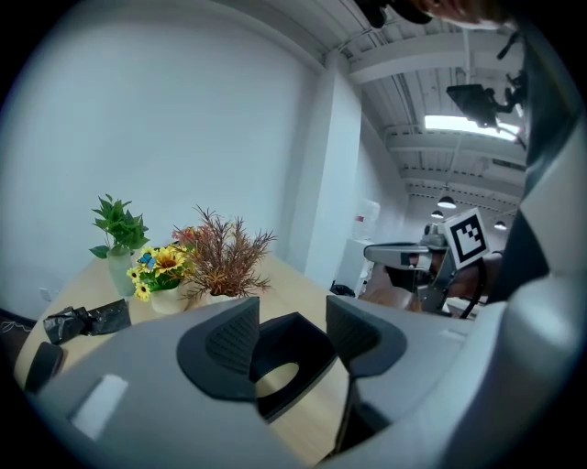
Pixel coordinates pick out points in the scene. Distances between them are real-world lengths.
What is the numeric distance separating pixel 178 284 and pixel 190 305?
0.09 m

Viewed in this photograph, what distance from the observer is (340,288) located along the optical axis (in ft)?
5.07

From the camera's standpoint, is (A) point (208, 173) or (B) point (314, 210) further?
(B) point (314, 210)

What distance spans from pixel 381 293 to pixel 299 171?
2344 millimetres

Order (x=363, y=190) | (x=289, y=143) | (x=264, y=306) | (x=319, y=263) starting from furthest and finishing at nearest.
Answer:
(x=363, y=190), (x=319, y=263), (x=289, y=143), (x=264, y=306)

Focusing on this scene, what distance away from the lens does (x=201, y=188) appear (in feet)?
2.28

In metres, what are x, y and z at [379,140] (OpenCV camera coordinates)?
(1.707, -1.865, 2.225)

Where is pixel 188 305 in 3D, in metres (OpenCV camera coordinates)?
(-0.312, 0.215, 0.321)

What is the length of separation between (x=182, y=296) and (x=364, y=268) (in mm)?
1697

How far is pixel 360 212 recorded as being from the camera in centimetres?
160.2

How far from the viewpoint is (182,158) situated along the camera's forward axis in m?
0.58

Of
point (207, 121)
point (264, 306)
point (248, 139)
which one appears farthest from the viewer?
point (248, 139)

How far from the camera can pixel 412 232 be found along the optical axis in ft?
12.24

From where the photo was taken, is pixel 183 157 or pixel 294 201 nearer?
pixel 183 157

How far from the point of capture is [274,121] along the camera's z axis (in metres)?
0.88

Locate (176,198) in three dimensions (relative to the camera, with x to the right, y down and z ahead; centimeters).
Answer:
(-64.8, -19.1, 61.5)

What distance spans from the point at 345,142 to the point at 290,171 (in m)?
0.63

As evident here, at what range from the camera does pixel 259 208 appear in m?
0.99

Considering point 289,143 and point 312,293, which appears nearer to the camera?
point 312,293

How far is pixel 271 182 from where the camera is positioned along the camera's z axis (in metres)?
1.01

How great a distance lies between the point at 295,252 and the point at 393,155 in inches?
149.83

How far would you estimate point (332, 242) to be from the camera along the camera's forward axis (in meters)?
1.31

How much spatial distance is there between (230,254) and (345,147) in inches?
54.11
